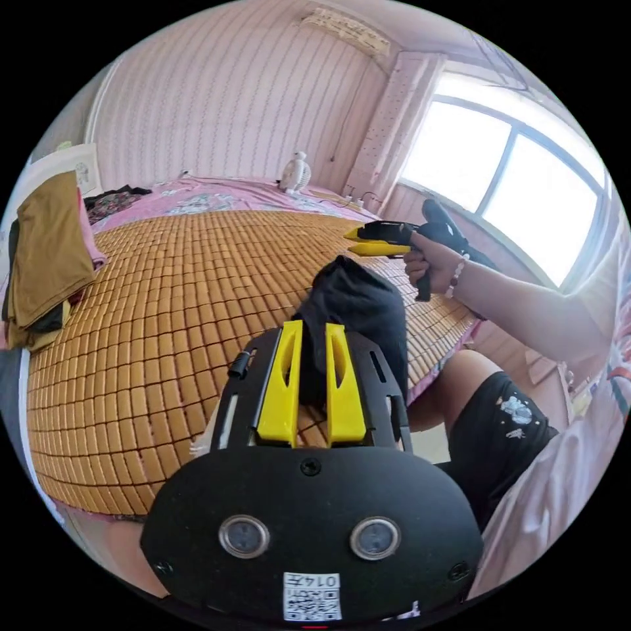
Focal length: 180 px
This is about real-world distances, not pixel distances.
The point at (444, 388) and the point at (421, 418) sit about 13.9 cm from each other.
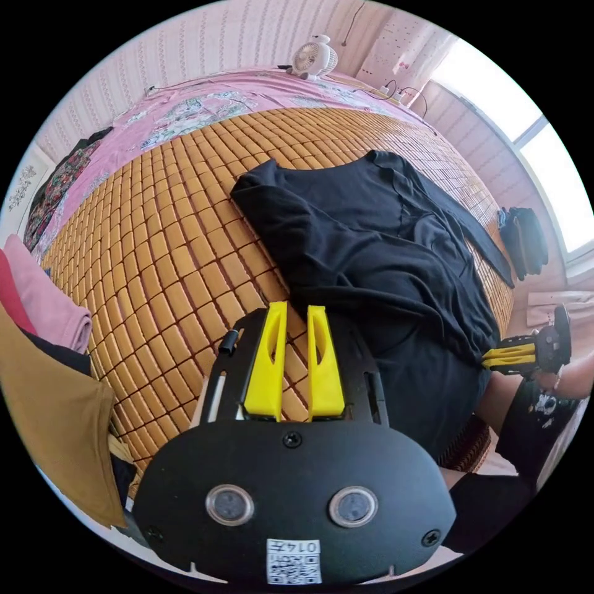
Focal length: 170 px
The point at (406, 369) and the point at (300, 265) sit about 20.0 cm from each other.
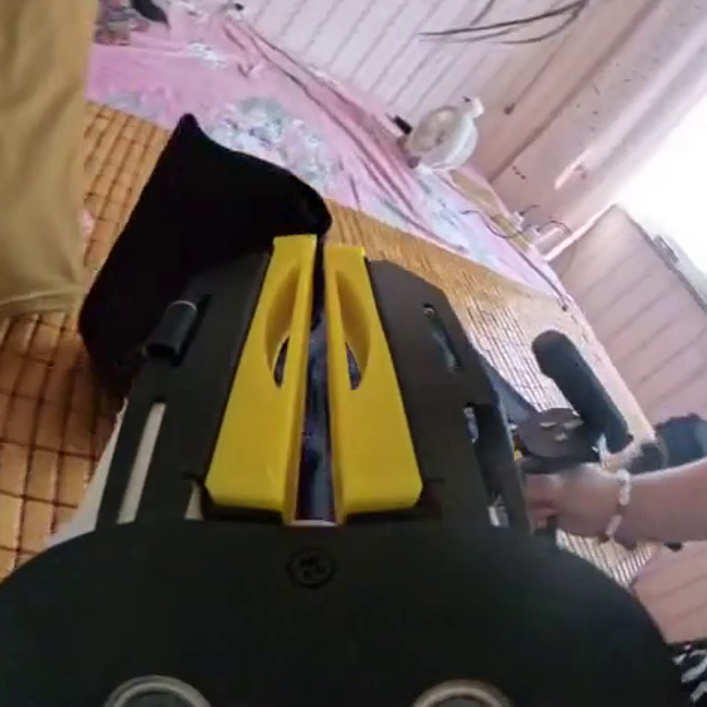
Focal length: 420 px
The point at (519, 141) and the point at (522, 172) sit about 20.7 cm from each other.
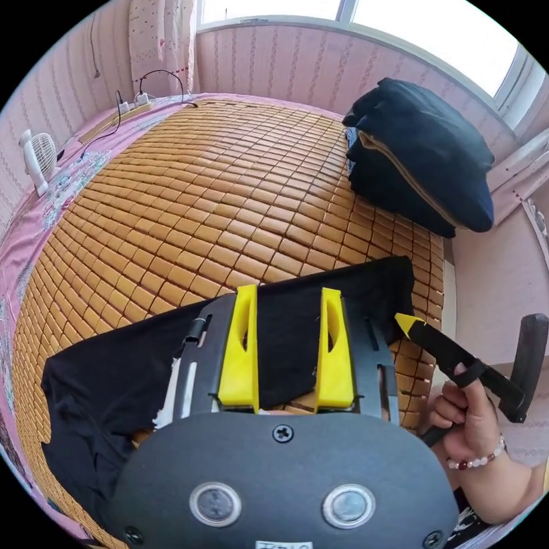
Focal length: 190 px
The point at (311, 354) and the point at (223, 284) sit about 14.6 cm from each other.
